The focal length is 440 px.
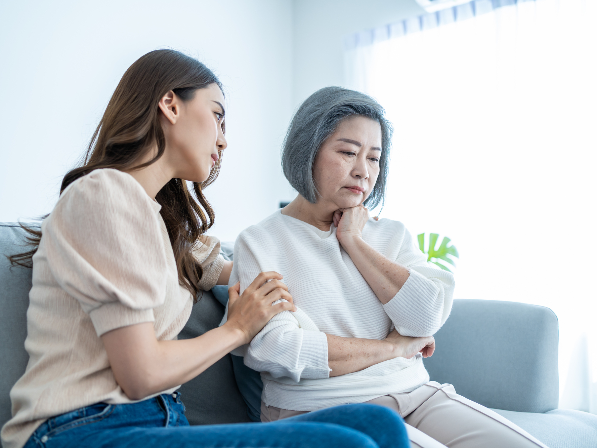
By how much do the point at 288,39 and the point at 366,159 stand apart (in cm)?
308

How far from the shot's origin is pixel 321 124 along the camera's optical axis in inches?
50.2

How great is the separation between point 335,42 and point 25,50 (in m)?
2.45

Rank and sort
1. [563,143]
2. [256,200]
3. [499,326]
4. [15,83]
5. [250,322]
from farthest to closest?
1. [256,200]
2. [563,143]
3. [15,83]
4. [499,326]
5. [250,322]

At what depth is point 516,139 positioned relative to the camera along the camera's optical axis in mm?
2963

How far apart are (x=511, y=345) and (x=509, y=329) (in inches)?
2.1

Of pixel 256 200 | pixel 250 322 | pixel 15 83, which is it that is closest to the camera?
pixel 250 322

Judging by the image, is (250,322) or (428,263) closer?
(250,322)

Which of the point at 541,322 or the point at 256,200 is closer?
the point at 541,322

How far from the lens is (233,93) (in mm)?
3374

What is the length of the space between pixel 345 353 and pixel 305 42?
3.48 m

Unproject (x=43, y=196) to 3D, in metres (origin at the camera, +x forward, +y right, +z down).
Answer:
(2.17, -1.27, -0.14)

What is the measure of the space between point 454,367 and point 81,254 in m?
1.34

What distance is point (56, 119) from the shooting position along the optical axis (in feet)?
7.29

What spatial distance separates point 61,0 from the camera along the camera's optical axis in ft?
7.32

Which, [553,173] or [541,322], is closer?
[541,322]

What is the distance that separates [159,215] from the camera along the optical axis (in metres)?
1.04

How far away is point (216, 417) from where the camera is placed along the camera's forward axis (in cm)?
127

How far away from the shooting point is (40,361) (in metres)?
0.79

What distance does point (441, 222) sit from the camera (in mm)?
3218

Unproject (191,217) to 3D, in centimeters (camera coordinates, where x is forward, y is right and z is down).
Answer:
(127, -31, -2)

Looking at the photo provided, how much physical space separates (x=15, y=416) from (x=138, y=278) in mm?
319

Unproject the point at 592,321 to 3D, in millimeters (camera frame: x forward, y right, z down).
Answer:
(2707, 1762, 582)
